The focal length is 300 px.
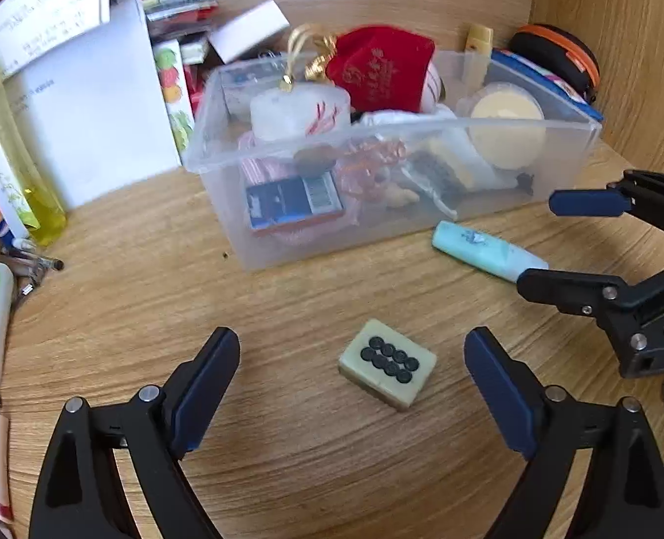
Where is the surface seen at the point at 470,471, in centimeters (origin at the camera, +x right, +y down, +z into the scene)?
(5.4, 8.4, 9.4)

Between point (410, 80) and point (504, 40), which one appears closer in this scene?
point (410, 80)

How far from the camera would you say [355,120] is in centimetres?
18.5

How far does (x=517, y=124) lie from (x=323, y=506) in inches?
7.67

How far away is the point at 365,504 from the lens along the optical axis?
3.56 inches

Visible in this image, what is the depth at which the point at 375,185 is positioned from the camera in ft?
0.442

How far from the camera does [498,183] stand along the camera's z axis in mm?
159

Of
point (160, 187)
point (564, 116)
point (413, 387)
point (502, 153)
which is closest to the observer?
point (413, 387)

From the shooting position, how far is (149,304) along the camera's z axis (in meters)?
0.148

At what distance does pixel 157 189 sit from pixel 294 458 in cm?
22.0

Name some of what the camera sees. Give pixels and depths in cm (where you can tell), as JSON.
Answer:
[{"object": "clear plastic bin", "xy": [451, 220]}, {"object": "pale yellow tub", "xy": [508, 127], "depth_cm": 12.1}, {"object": "red pouch", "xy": [382, 63], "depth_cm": 14.3}, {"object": "mahjong tile", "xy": [388, 376], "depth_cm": 10.9}, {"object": "yellow bottle", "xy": [8, 161]}, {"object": "folded white paper", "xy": [91, 117]}]

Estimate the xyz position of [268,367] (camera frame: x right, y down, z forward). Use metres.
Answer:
(-0.028, 0.044, 0.128)

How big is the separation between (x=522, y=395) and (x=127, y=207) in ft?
0.889

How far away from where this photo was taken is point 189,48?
0.175 meters

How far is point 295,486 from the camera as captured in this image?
96 millimetres

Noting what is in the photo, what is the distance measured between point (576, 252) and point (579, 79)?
300mm

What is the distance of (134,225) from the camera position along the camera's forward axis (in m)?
0.188

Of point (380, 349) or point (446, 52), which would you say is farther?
point (446, 52)
